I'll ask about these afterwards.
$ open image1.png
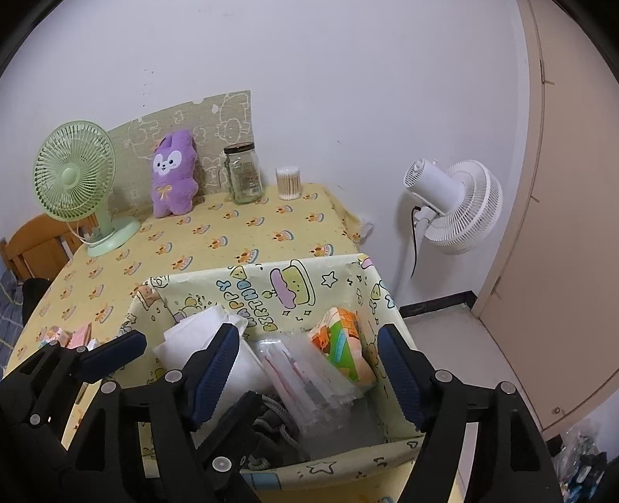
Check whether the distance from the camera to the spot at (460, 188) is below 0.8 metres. Yep
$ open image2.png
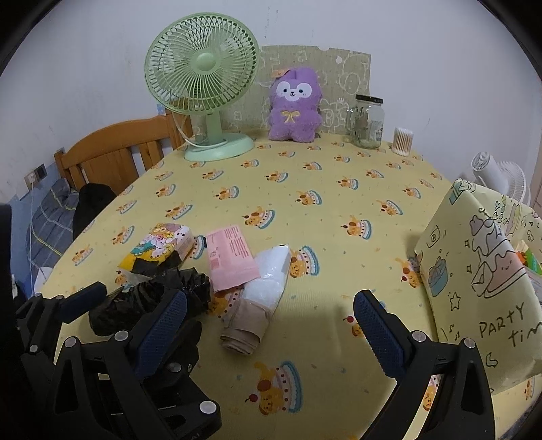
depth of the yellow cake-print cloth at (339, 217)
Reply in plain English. The yellow cake-print cloth at (339, 217) lies at roughly 0.247 metres from the camera.
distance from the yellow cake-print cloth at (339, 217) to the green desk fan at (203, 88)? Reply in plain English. In the real scene, the yellow cake-print cloth at (339, 217) and the green desk fan at (203, 88) are separated by 0.316 metres, point to point.
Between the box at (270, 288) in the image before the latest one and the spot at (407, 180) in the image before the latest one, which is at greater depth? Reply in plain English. Of the two, the box at (270, 288) in the image before the latest one and the spot at (407, 180) in the image before the latest one, the farther is the spot at (407, 180) in the image before the latest one.
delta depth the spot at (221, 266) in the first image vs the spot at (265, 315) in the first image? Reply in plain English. The range offset of the spot at (221, 266) in the first image beyond the spot at (265, 315) in the first image is 0.150 metres.
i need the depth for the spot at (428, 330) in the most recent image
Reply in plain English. The estimated depth of the spot at (428, 330) in the most recent image from the camera is 0.124 metres.
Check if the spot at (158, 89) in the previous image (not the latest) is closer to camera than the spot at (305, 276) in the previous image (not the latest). Nope
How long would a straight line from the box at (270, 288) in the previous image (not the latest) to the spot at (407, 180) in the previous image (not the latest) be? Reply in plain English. The 3D distance between the box at (270, 288) in the previous image (not the latest) and the spot at (407, 180) in the previous image (not the latest) comes to 0.553 metres.
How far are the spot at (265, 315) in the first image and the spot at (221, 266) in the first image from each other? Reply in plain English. The distance from the spot at (265, 315) in the first image to the spot at (221, 266) in the first image is 0.182 metres.
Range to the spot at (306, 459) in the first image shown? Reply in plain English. The scene depth at the spot at (306, 459) in the first image shown is 0.113 metres.
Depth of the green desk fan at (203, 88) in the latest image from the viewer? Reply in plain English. The camera sees the green desk fan at (203, 88) in the latest image at a depth of 0.293 metres.
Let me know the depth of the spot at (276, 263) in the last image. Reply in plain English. Measured from the camera, the spot at (276, 263) in the last image is 0.171 metres away.
